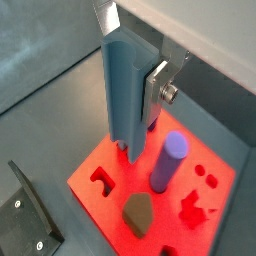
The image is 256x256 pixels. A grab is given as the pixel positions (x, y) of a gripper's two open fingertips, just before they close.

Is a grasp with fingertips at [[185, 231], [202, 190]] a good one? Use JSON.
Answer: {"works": true}

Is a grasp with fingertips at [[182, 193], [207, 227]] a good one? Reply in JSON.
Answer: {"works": true}

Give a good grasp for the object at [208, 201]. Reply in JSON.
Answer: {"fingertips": [[194, 187], [198, 235]]}

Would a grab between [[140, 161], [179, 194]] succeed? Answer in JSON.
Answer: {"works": false, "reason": "slips"}

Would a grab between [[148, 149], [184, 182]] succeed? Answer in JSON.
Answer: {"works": true}

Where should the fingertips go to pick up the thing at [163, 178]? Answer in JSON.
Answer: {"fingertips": [[153, 144], [186, 173]]}

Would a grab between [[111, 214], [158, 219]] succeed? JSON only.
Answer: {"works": true}

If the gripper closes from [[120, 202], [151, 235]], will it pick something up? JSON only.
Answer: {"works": true}

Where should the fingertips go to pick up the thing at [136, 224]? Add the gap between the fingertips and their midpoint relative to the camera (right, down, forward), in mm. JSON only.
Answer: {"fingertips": [[121, 198], [155, 230]], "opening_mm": 62, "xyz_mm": [20, 100, 242]}

